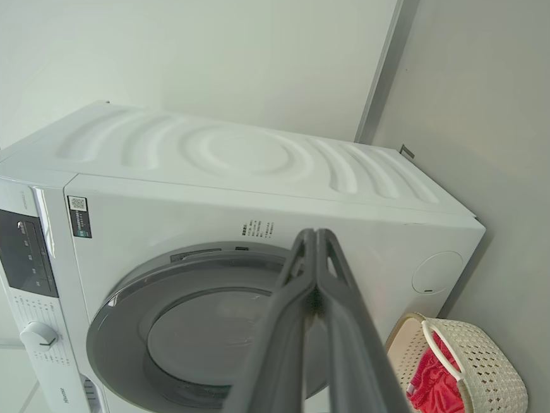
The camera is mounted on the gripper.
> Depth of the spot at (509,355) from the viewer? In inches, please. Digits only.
13.5
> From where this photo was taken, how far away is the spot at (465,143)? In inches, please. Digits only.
18.2
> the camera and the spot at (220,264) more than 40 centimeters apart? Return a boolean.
False
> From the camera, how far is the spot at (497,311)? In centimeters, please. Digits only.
36.7
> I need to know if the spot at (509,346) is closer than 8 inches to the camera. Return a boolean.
False
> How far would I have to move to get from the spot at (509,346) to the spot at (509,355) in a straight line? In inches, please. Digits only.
0.4
